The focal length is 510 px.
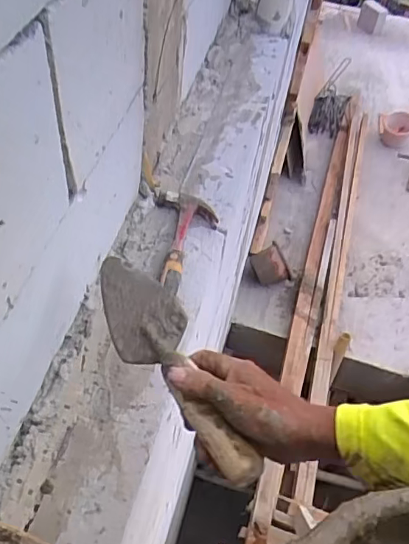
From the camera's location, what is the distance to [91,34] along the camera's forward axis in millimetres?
493

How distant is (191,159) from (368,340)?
6.550ft

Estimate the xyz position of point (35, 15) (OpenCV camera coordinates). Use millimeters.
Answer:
(-129, -195, 392)

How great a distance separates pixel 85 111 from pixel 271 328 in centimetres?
226.3

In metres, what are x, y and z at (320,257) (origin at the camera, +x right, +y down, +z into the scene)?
(0.626, -0.078, 2.782)

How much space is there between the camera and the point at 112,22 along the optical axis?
1.774 feet

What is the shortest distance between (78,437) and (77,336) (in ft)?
0.41

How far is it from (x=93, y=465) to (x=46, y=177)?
0.33 metres

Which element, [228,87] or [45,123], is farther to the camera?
[228,87]

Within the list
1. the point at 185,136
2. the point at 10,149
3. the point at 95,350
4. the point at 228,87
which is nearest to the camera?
the point at 10,149

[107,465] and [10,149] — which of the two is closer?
[10,149]

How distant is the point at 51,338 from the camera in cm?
61.2

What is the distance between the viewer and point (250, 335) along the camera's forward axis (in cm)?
275.2

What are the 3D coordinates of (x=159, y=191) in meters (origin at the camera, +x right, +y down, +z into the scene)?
(-0.073, -0.130, 0.833)

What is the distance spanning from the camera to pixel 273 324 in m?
2.69

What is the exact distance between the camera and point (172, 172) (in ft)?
2.94

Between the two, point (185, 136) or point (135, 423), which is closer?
point (135, 423)

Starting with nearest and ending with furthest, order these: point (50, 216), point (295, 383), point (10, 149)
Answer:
point (10, 149), point (50, 216), point (295, 383)

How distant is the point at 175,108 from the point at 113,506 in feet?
2.16

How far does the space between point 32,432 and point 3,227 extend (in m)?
0.27

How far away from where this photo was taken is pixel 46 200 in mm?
483

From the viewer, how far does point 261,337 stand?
9.197ft

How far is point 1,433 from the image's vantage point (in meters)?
0.52
